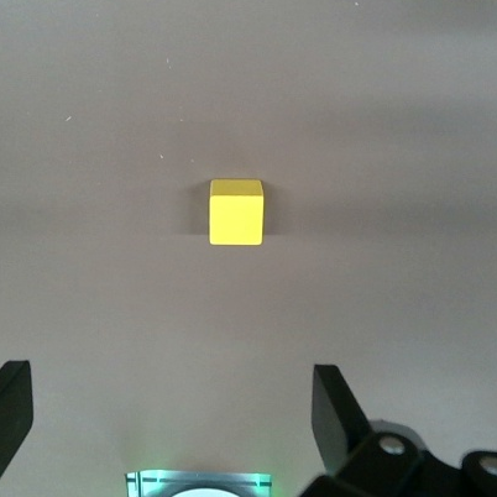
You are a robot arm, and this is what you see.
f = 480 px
Input: Planning a pinch grasp on the yellow block: how wide is it?
Output: 1.9 in
Input: Give the depth of the yellow block relative to the camera.
Output: 17.1 in
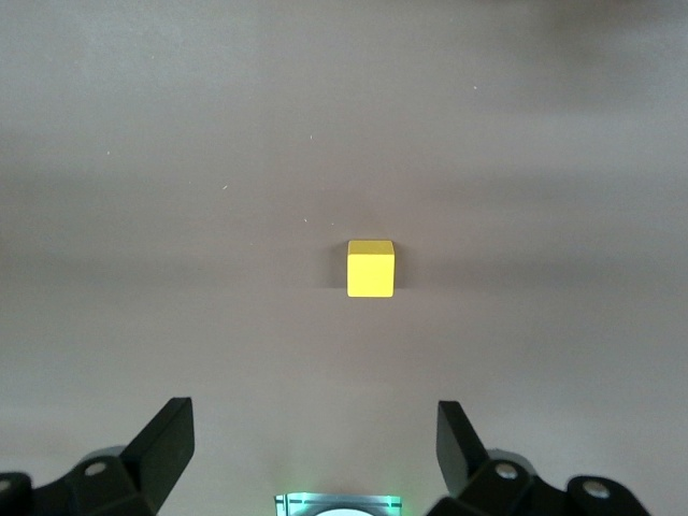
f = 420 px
Input: Give the depth of the yellow block relative to the camera.
Output: 17.1 in
